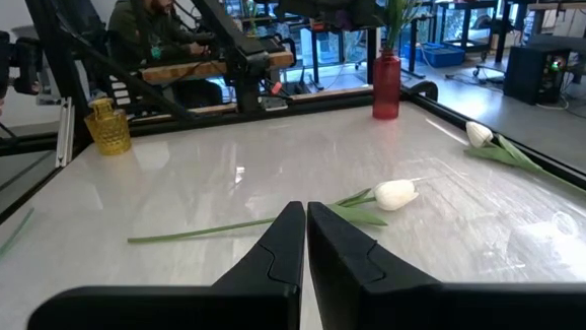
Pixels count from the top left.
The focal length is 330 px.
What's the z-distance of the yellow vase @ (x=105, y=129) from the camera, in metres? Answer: 0.603 meters
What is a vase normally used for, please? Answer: A vase is normally used for holding and displaying flowers.
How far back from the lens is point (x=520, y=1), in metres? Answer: 3.502 meters
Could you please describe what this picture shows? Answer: A black gripper is held over a pale, shiny tabletop with white tulips lying on it, a red vase and a yellow glass container near the far edge, and a person sitting in the workspace behind.
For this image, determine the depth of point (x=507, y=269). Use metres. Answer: 0.291 meters
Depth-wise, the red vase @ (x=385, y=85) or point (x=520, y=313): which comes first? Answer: point (x=520, y=313)
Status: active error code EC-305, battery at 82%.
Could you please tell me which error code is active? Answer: The active error code is EC-305.
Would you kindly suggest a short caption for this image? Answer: Robot gripper above cut tulips
